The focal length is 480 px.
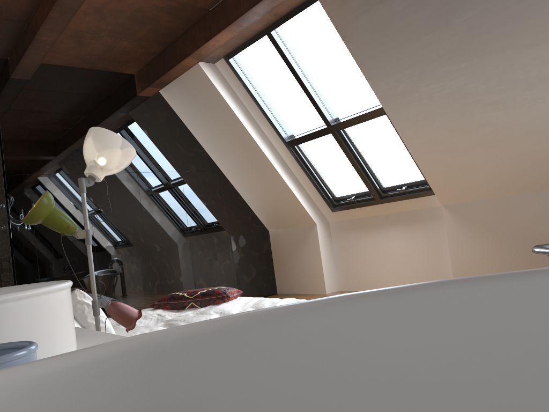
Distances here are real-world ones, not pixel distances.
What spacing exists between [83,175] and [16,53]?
60.2 inches

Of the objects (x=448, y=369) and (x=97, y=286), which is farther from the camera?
(x=97, y=286)

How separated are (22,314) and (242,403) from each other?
610 mm

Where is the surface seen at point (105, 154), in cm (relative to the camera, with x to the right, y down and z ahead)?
(-82, -25, 232)

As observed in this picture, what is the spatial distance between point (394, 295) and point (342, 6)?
179 inches

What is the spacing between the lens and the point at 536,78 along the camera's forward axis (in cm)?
383

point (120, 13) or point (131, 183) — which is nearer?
point (120, 13)

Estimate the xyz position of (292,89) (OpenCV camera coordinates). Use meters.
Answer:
(0.22, -1.40, 5.69)

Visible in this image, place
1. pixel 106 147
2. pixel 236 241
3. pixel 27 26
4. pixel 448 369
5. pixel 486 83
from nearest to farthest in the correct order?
pixel 448 369 → pixel 106 147 → pixel 486 83 → pixel 27 26 → pixel 236 241

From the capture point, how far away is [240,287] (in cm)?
715

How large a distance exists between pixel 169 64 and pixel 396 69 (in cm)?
278

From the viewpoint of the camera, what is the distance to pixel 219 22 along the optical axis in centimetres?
490

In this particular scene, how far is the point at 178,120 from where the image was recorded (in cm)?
685

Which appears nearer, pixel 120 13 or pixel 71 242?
pixel 120 13

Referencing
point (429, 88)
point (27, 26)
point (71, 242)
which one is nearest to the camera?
point (429, 88)

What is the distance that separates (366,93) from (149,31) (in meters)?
2.51

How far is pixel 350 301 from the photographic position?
0.21 m

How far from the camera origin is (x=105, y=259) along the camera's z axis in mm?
5927

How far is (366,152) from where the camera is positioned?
5.76m

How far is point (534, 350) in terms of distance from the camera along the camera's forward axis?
0.21 m

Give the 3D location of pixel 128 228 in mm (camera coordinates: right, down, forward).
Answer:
(-1888, 289, 6168)

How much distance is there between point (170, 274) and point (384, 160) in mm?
3201

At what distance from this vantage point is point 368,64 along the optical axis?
4583mm
